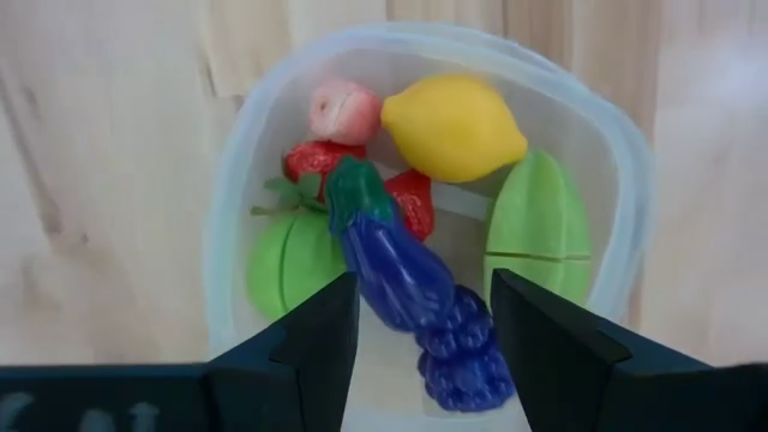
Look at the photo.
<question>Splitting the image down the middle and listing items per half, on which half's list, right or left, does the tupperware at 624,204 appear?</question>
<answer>right</answer>
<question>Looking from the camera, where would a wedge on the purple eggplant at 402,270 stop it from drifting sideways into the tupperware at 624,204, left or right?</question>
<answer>right</answer>
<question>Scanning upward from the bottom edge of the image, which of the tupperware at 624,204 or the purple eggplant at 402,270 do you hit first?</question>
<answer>the purple eggplant</answer>
